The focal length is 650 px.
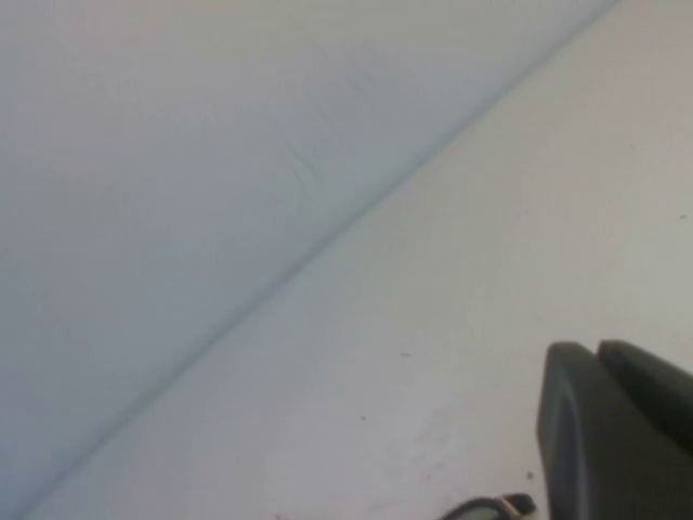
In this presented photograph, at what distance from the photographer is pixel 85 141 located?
67.9cm

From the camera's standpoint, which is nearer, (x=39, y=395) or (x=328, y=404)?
(x=328, y=404)

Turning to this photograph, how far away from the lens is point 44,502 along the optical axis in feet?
2.935

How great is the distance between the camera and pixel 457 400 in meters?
0.454

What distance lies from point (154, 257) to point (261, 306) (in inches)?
6.06

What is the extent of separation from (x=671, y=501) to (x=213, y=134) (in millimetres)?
674

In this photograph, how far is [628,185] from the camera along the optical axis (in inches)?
19.39

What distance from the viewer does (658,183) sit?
472 millimetres

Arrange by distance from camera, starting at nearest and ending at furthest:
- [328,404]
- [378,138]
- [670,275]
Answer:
[670,275]
[328,404]
[378,138]

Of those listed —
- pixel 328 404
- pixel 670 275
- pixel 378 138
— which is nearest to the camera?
pixel 670 275

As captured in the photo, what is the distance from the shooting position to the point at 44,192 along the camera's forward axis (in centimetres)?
70.2

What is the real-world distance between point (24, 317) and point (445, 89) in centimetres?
55.6

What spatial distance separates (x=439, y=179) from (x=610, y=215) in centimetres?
28.6

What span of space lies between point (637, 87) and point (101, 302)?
0.626m

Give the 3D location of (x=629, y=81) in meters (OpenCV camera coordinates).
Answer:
(0.268, -0.170, 0.602)

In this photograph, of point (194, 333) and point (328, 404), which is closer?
point (328, 404)

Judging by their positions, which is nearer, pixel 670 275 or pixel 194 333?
pixel 670 275

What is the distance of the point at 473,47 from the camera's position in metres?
0.723

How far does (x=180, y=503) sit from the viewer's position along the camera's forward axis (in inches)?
24.92

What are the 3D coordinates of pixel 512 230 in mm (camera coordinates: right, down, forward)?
(150, -32, 559)

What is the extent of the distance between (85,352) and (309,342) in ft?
1.046

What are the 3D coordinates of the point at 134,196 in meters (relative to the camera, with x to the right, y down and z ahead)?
(-0.223, -0.078, 0.722)

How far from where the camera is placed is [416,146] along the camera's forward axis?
76.9cm
